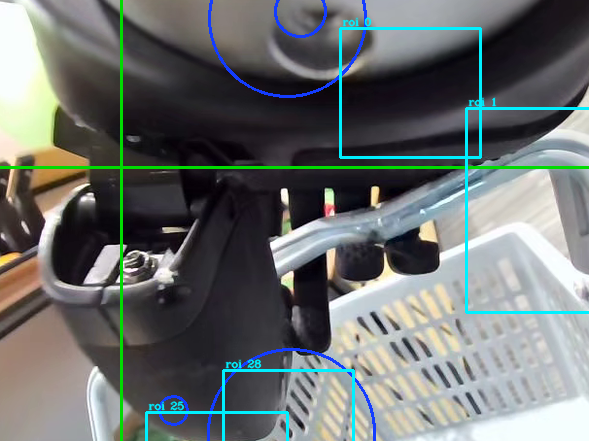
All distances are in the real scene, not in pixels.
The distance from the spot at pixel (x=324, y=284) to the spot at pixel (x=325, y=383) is 23.9 cm.
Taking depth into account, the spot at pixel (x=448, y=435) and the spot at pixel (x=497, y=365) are 9.0 cm apart.
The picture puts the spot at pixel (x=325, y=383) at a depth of 30.0 cm.
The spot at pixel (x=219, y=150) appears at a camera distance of 5.8 cm.
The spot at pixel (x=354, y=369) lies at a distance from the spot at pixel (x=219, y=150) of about 31.7 cm.
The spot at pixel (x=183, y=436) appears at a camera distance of 6.9 cm.
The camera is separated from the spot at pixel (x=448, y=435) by 29.2 cm.
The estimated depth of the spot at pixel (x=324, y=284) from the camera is 11.1 cm.
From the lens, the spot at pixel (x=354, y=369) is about 31.1 cm away.
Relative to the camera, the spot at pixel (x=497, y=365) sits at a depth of 27.4 cm.
